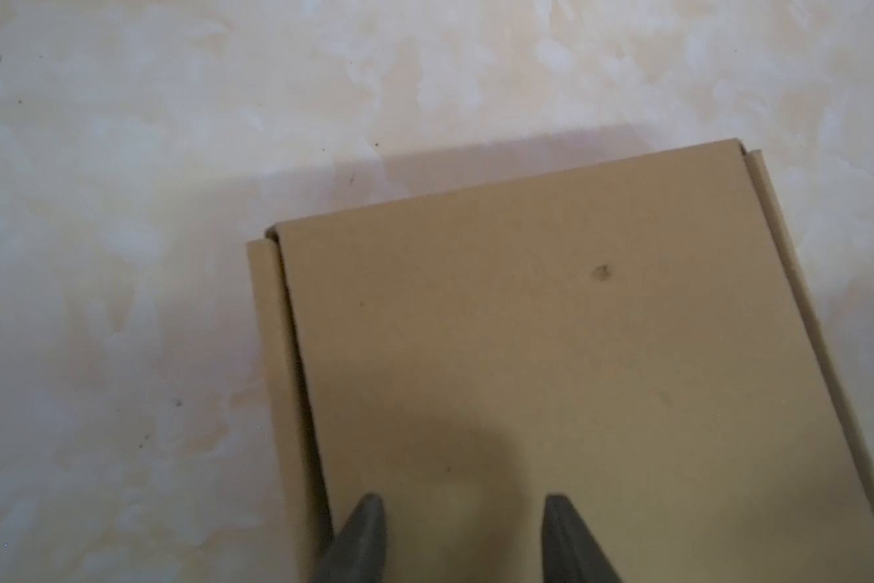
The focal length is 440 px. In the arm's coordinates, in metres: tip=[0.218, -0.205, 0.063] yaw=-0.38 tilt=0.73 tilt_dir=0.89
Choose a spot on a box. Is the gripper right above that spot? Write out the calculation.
Box: at (525, 338)
Where the gripper would land: (447, 511)
Offset right in the picture ≈ 0.019 m
Offset up in the picture ≈ 0.038 m
Picture right, in the arm's axes = (cos(yaw), sin(yaw)) = (cos(-0.38), sin(-0.38)) = (0.929, -0.371)
Picture up, in the arm's axes = (-sin(yaw), cos(yaw)) = (0.371, 0.929)
Move = offset right × picture right + offset up × picture up = 0.019 × (0.929, -0.371) + 0.038 × (0.371, 0.929) = (0.032, 0.028) m
Goal = tip + move = (0.218, -0.205) + (0.032, 0.028) = (0.250, -0.177) m
Distance to move = √(0.032² + 0.028²) = 0.043 m
Lined up (within 0.02 m)? 0.043 ≥ 0.02, so no
